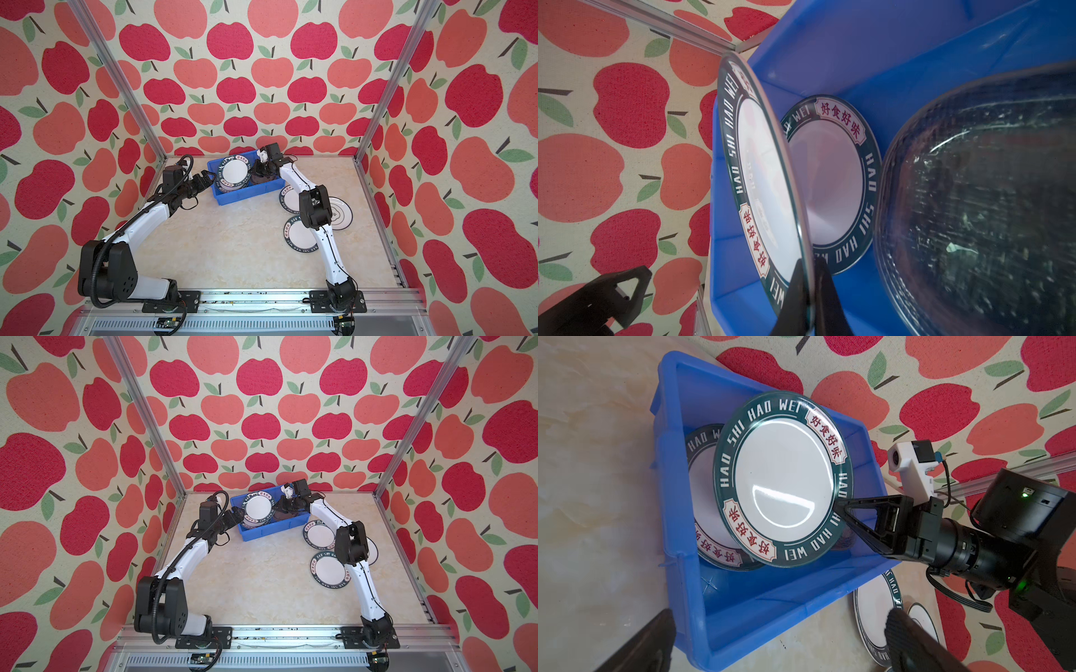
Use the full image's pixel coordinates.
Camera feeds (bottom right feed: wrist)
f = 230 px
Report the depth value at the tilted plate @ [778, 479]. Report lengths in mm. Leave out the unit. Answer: 264
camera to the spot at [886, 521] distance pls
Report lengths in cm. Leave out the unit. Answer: 28.7
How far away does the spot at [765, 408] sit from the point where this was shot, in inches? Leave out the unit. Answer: 9.3
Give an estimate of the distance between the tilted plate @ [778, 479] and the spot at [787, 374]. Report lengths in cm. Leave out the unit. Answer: 24.4
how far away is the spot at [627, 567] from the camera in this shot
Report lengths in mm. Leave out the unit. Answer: 204
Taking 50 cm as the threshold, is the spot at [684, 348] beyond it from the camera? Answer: no
